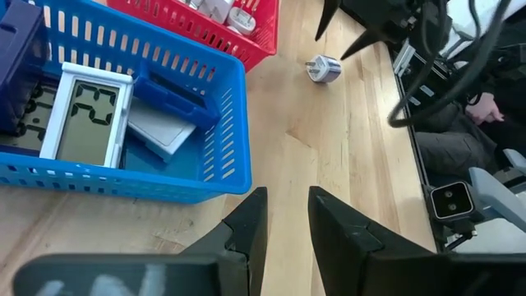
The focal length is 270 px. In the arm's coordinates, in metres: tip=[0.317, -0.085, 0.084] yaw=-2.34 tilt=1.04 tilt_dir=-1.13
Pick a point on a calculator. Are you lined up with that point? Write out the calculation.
Calculator: pixel (86, 119)
Going straight down, the gripper lands at: (204, 248)
Error right in the picture ~ -0.088 m
Error up in the picture ~ 0.050 m
Picture right, in the arm's axes = (cos(yaw), sin(yaw)) = (cos(-2.34), sin(-2.34)) = (-0.696, -0.718)
Picture up, in the arm's axes = (-sin(yaw), cos(yaw)) = (0.718, -0.696)
Move = error right * picture right + error up * picture up = -0.088 * (-0.696, -0.718) + 0.050 * (0.718, -0.696) = (0.097, 0.028) m
New position = tip + move = (0.317, -0.085) + (0.097, 0.028) = (0.414, -0.057) m
Length of the move = sqrt(0.097**2 + 0.028**2) = 0.101 m
Lined up (within 0.02 m)? 0.101 >= 0.02, so no
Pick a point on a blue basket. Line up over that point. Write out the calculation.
Blue basket: pixel (222, 123)
Going straight down, the gripper lands at: (204, 248)
Error right in the picture ~ -0.009 m, after correcting for the viewing angle (in raw pixels, the point is right of the landing spot)
Error up in the picture ~ 0.083 m
Picture right, in the arm's axes = (cos(yaw), sin(yaw)) = (cos(-2.34), sin(-2.34)) = (-0.696, -0.718)
Picture up, in the arm's axes = (-sin(yaw), cos(yaw)) = (0.718, -0.696)
Move = error right * picture right + error up * picture up = -0.009 * (-0.696, -0.718) + 0.083 * (0.718, -0.696) = (0.066, -0.051) m
New position = tip + move = (0.317, -0.085) + (0.066, -0.051) = (0.383, -0.136) m
Length of the move = sqrt(0.066**2 + (-0.051)**2) = 0.083 m
Lined up already (within 0.02 m)? 0.083 >= 0.02, so no
